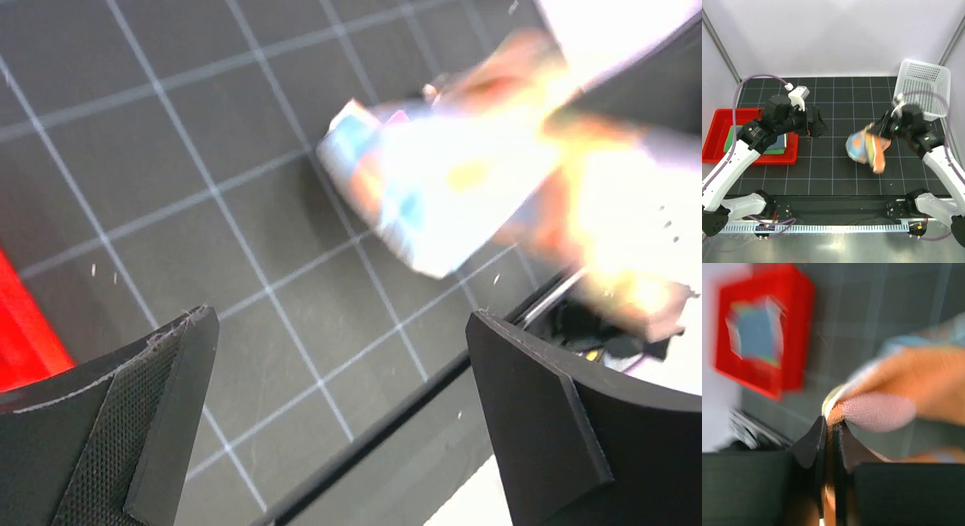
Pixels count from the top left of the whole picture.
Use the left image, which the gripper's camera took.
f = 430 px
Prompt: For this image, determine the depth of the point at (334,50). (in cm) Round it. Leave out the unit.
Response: 48

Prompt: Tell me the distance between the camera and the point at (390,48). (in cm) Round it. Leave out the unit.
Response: 51

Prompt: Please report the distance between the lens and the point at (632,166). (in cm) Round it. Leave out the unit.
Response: 25

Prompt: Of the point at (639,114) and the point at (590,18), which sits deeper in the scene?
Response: point at (590,18)

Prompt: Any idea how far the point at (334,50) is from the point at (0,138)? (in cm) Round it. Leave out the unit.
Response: 33

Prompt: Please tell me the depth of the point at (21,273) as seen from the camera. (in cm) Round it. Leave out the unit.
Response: 34

